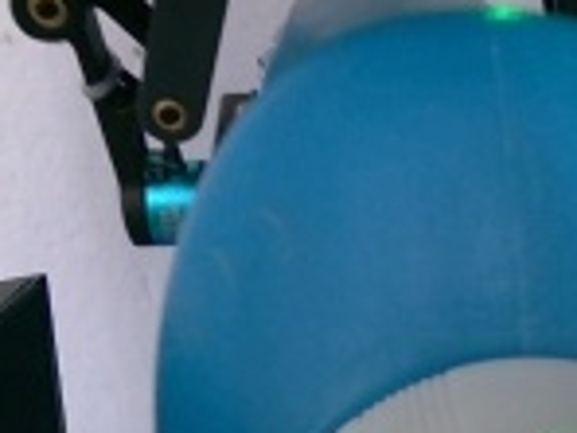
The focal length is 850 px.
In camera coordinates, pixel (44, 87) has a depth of 0.277 meters.
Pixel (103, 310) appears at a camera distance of 0.293 meters.
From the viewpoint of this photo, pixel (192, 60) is 0.154 meters away.
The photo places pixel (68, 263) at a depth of 0.290 meters.
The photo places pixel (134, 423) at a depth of 0.303 meters.
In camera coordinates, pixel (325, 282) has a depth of 0.086 meters.
